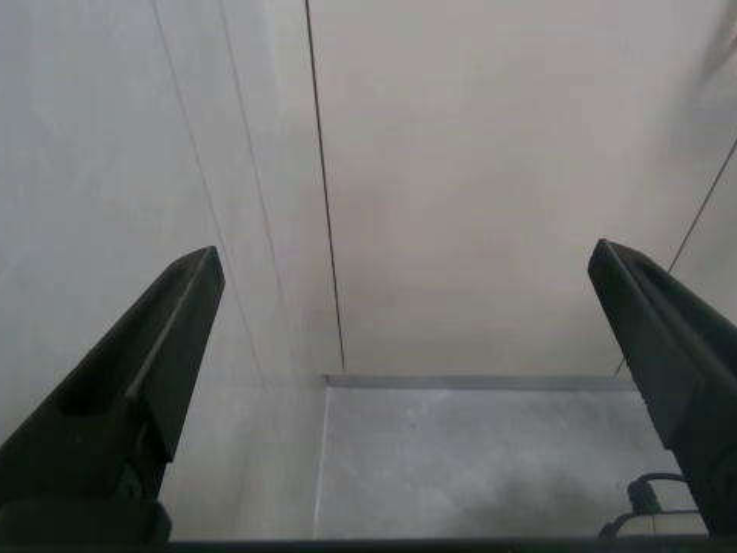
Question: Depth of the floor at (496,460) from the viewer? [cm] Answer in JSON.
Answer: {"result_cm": 75.9}

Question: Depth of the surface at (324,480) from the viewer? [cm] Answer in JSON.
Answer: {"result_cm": 73.4}

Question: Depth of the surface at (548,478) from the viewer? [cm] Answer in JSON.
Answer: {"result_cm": 74.0}

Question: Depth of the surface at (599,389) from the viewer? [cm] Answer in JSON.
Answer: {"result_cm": 83.0}

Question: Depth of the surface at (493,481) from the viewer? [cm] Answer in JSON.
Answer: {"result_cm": 73.7}

